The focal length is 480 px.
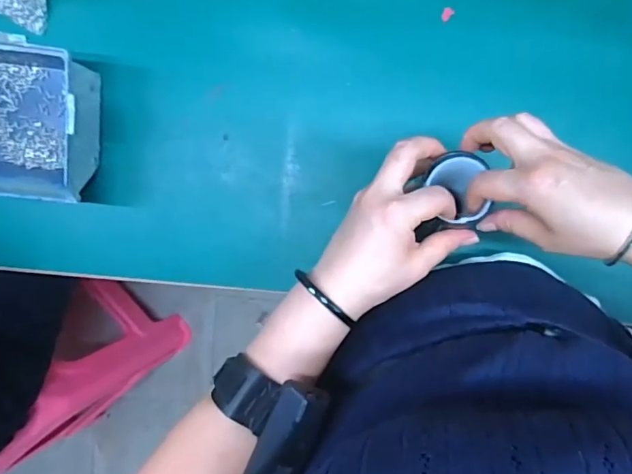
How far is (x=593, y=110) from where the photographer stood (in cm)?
50.2

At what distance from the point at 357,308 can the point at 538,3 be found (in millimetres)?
386

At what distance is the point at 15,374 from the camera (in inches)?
28.87

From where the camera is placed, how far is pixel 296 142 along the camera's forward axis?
512 millimetres

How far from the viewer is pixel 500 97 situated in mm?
512

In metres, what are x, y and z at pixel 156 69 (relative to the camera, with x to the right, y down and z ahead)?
(-0.152, -0.163, 0.514)

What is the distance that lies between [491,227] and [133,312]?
3.171 ft

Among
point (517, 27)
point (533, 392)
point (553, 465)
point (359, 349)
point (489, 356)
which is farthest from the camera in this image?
point (517, 27)

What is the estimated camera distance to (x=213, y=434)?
0.324 m

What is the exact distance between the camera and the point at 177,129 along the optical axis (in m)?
0.515

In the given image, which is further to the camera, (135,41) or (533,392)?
(135,41)

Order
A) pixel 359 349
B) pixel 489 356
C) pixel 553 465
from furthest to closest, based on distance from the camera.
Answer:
pixel 359 349 → pixel 489 356 → pixel 553 465

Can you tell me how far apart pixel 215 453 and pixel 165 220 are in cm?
27.9

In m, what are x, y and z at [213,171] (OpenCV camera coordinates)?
(-0.100, -0.065, 0.517)

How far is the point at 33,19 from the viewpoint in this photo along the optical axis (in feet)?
1.693

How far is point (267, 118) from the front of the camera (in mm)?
512

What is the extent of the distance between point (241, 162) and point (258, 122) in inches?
1.73

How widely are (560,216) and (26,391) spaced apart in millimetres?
815

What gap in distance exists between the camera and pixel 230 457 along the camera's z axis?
31.5cm

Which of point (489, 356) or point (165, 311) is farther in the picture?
point (165, 311)

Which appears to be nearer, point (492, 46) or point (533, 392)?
point (533, 392)

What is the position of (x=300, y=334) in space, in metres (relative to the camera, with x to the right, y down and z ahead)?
(-0.008, 0.067, 0.329)

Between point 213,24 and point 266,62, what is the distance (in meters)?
0.061
